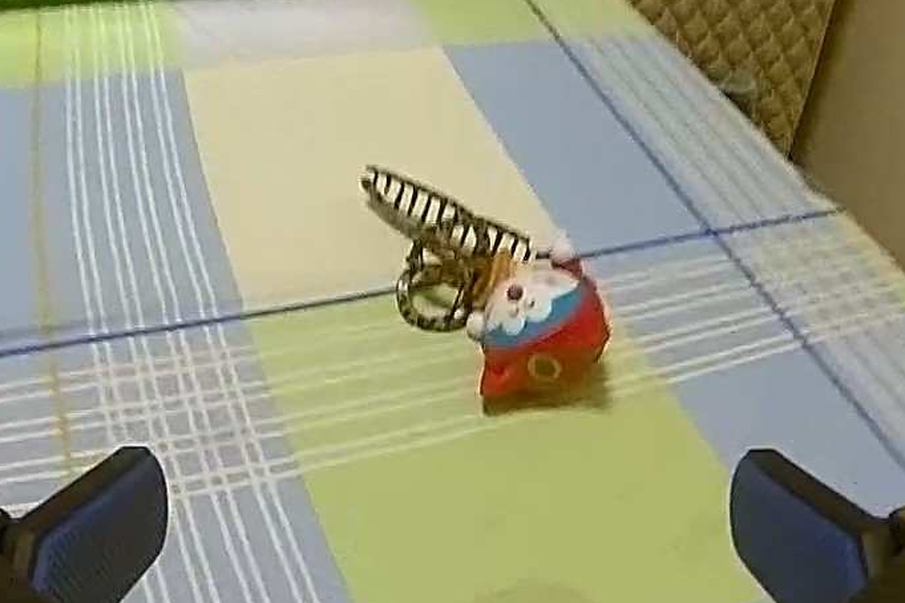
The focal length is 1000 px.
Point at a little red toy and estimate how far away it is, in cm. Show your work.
Location: (537, 327)
Edges: (474, 337), (601, 303)
Size in pixels = √((601 - 474)² + (337 - 303)²) = 131 px
True size ≈ 4.7 cm
Distance from the camera = focal length · true size / size in pixels = 1000 · 4.7 / 131 = 35.9 cm
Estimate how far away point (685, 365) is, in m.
0.392
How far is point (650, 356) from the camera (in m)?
0.393
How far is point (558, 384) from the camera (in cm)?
35.8
